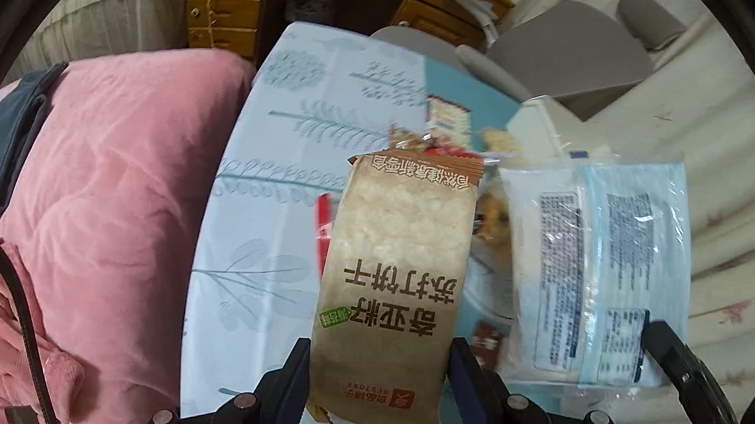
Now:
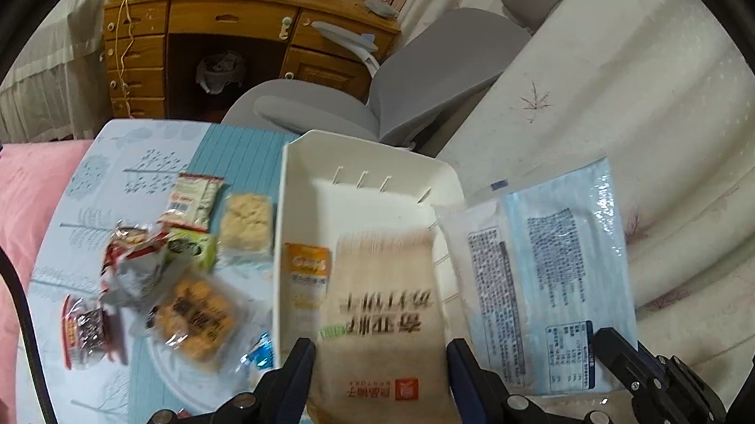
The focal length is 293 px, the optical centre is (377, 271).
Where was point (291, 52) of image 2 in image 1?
[409, 4]
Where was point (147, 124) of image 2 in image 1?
[353, 37]
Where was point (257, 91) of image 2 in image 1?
[387, 34]
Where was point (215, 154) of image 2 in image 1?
[443, 86]
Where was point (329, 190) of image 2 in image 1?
hidden
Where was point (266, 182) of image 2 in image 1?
[493, 124]
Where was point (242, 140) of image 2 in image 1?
[459, 80]
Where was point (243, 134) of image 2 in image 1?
[457, 74]
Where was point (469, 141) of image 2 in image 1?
[607, 125]
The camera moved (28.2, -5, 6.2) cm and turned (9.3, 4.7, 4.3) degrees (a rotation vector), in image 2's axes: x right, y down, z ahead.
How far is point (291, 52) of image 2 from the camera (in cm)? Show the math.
Same point in image 1: (409, 4)
Lens distortion: too large to triangulate
Estimated depth ≈ 77.7 cm
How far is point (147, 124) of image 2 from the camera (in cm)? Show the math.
Same point in image 1: (353, 37)
Lens distortion: too large to triangulate
Estimated depth ≈ 31.7 cm
